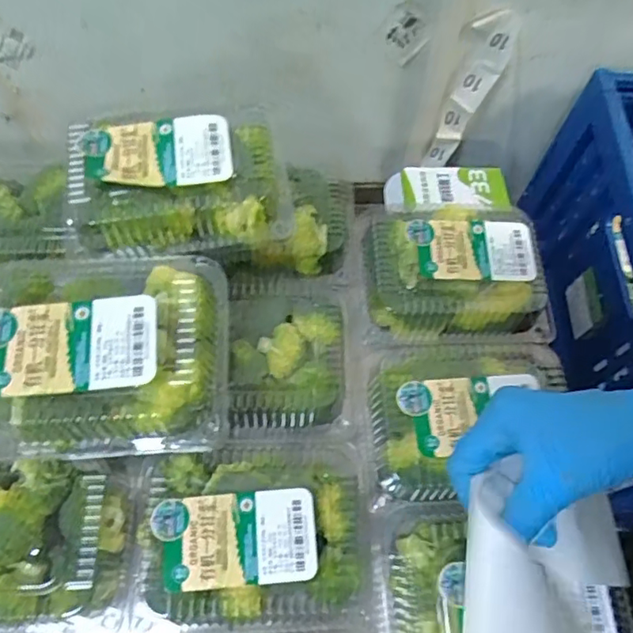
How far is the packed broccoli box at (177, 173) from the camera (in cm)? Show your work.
Opposite edges: (66, 188), (286, 178)
True size: about 16.7 cm
Apparent size = sqrt((286 - 66)^2 + (188 - 178)^2) = 220 px
Focal length: about 570 px
Distance = focal length * true size / apparent size = 570 * 16.7 / 220 = 43.3 cm
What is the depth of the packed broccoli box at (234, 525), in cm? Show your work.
Opposite edges: (136, 537), (364, 537)
True size: about 17.0 cm
Apparent size = 364 - 136 = 228 px
Distance = focal length * true size / apparent size = 570 * 17.0 / 228 = 42.5 cm
